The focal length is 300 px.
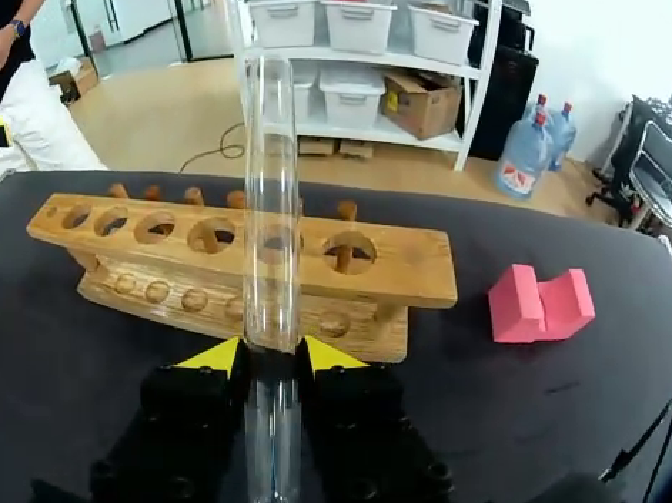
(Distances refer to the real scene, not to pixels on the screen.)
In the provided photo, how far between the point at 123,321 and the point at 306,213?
0.170 metres

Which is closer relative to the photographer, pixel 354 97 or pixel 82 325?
pixel 82 325

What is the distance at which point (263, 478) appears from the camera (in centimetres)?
8.4

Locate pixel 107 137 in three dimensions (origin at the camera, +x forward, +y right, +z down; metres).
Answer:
(1.681, -1.700, -0.863)

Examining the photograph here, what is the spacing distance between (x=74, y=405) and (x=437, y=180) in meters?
1.586

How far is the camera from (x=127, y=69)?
8.631 ft

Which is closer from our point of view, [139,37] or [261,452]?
[261,452]

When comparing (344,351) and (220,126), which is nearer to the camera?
(344,351)

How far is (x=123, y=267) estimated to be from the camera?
0.184 m

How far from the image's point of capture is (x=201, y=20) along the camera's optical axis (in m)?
2.321

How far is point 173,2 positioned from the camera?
6.533 ft

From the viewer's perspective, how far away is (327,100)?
128.2cm

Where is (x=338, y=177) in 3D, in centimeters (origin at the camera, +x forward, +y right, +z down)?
(143.6, 1.9, -35.8)

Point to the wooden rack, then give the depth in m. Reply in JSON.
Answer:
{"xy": [149, 254], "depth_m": 0.113}

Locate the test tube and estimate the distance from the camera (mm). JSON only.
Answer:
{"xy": [268, 227], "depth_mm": 105}

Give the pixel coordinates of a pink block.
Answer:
(548, 301)

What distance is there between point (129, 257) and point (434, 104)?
4.728 ft

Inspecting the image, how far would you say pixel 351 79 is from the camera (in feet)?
4.211

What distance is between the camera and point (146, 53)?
105.86 inches

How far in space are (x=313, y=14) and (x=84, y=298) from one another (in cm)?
128.6
